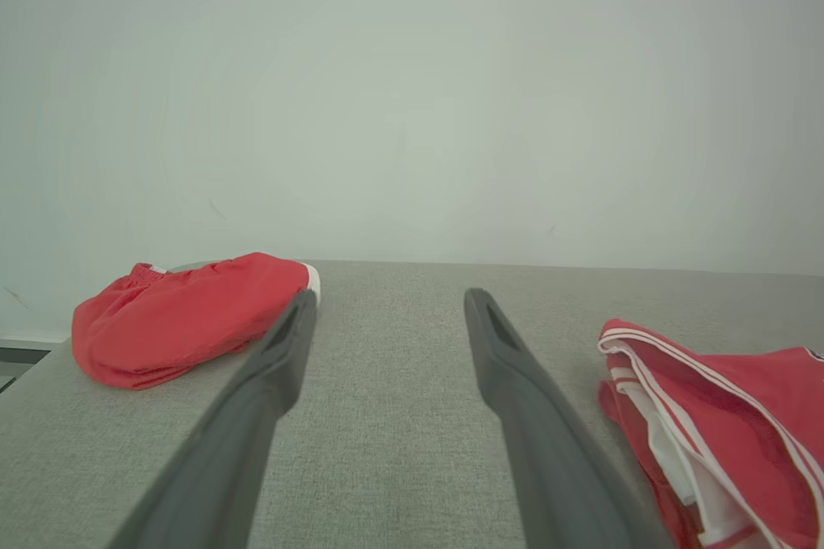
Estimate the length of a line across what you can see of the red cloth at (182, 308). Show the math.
True size ≈ 19.0 cm
Edge pixels: (74, 357), (291, 261)
Size in the image = √((291 − 74)² + (357 − 261)²) = 237 px
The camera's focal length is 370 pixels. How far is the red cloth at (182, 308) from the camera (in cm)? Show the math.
Depth = focal length × true size ÷ size in the image = 370 × 19.0 ÷ 237 = 29.7 cm
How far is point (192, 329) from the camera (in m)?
0.28
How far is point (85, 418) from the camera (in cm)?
25.9
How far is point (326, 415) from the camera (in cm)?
25.6
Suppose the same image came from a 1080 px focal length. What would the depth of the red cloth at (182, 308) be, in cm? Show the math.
Depth = focal length × true size ÷ size in the image = 1080 × 19.0 ÷ 237 = 86.6 cm
